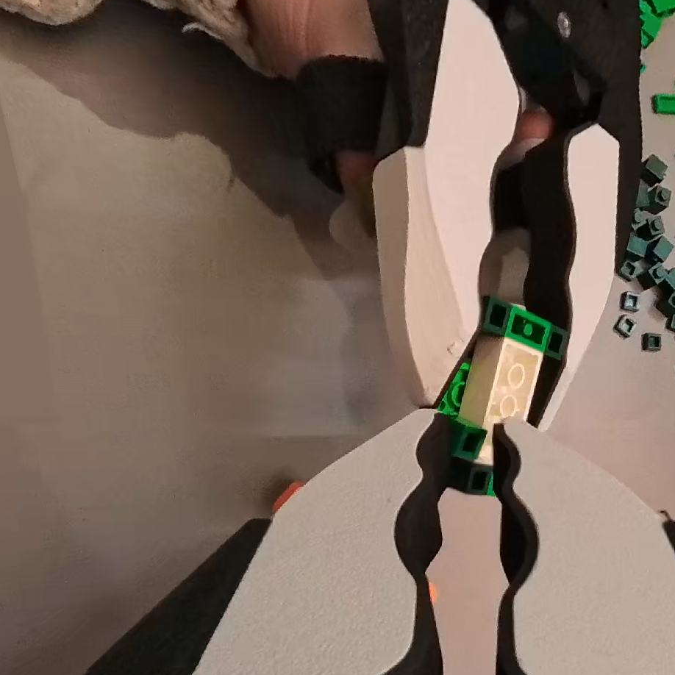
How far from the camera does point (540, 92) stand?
182mm

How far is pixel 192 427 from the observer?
0.232 meters

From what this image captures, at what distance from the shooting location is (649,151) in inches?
10.99

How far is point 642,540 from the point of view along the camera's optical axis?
0.079 m

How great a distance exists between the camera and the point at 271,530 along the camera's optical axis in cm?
9.2

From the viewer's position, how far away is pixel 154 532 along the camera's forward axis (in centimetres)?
22.2

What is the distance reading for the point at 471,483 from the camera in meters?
0.142

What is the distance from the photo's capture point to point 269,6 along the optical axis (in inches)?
8.20

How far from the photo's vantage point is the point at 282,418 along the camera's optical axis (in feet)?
0.773

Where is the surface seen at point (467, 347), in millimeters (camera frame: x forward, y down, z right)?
(138, 3, 31)

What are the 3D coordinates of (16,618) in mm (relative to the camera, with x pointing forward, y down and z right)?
(212, 96, -106)
